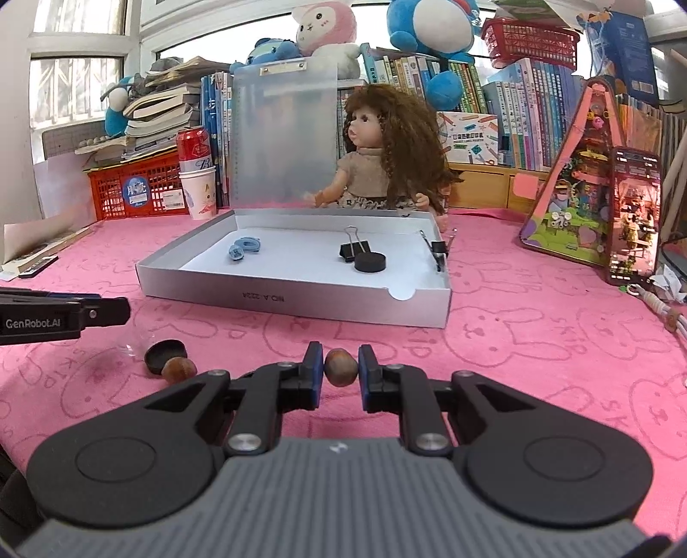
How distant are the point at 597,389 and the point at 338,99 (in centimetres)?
58.7

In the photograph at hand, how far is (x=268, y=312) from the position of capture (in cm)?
26.5

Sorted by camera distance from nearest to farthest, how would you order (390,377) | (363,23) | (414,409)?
(414,409) → (390,377) → (363,23)

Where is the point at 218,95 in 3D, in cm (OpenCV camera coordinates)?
(-25.0, -36.6, 55.0)

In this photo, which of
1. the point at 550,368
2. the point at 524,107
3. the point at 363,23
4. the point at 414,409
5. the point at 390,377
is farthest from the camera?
the point at 363,23

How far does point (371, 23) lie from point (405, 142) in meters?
0.441

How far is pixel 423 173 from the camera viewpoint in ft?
1.447

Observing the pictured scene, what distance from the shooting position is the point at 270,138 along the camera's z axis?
0.586 metres

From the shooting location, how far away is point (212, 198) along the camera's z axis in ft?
1.941

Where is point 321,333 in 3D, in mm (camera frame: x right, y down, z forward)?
(-14, 45, 241)

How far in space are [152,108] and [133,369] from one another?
2.023 feet

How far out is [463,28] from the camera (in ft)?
1.596

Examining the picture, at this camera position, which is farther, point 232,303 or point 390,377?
point 232,303

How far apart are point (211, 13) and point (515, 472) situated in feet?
3.521

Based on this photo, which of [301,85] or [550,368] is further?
[301,85]

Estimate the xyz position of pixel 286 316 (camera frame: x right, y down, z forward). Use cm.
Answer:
(-4.5, 3.5, 26.1)

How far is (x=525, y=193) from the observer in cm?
39.6

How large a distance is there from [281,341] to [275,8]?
2.830 ft

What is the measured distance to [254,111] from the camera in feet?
1.880

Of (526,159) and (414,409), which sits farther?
(526,159)

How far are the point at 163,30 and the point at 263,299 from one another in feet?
3.345

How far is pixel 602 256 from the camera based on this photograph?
1.037 feet

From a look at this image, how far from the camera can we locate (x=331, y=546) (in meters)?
0.032
